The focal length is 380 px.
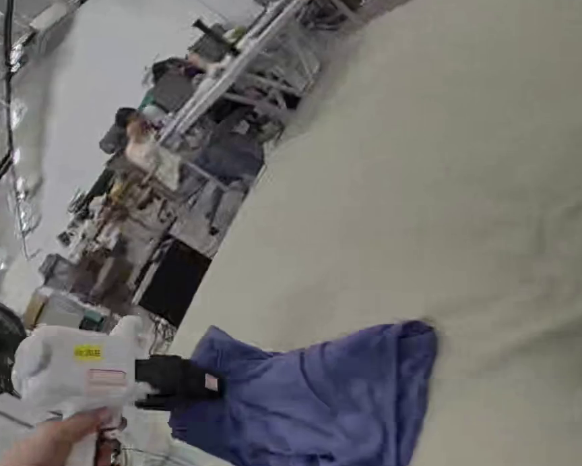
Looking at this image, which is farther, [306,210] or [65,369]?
[306,210]

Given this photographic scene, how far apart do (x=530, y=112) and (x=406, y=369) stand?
382mm

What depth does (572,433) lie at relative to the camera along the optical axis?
0.206 metres

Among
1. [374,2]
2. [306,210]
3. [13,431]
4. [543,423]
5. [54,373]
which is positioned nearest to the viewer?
[543,423]

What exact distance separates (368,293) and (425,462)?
231 mm

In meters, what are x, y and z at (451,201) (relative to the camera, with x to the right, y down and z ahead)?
(0.201, -0.048, 0.464)

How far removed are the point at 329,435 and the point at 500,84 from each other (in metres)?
0.564

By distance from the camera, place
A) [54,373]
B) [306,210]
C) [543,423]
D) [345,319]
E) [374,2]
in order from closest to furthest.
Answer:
[543,423] → [54,373] → [345,319] → [306,210] → [374,2]

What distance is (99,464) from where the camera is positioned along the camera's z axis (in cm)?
28.2

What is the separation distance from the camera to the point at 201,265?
195.0 cm

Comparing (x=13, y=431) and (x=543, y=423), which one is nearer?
(x=543, y=423)

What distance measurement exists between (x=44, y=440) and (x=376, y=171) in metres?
0.597

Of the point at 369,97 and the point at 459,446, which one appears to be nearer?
the point at 459,446

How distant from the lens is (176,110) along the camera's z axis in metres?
2.215

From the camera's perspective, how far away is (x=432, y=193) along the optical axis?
0.501m

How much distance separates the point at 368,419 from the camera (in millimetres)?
325

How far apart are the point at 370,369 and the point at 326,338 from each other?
0.130 m

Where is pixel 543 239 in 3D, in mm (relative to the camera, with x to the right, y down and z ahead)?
(249, -7, 330)

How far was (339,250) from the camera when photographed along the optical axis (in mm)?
583

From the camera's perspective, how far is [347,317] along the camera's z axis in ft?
1.572

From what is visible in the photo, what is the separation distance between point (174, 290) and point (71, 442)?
160.2 centimetres

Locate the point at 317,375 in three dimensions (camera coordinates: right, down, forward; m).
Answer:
(0.028, 0.147, 0.376)

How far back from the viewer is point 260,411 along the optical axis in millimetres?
402
